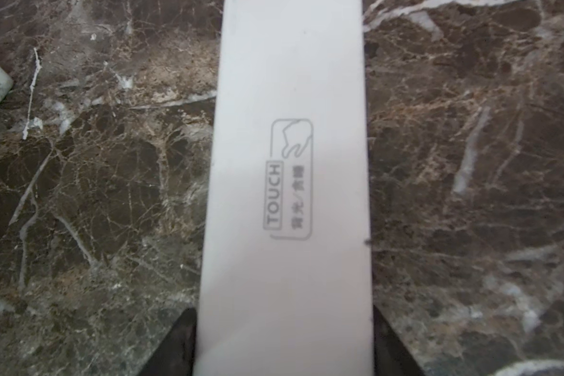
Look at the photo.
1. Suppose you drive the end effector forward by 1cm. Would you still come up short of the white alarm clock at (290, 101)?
Yes.
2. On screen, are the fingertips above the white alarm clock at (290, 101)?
No.
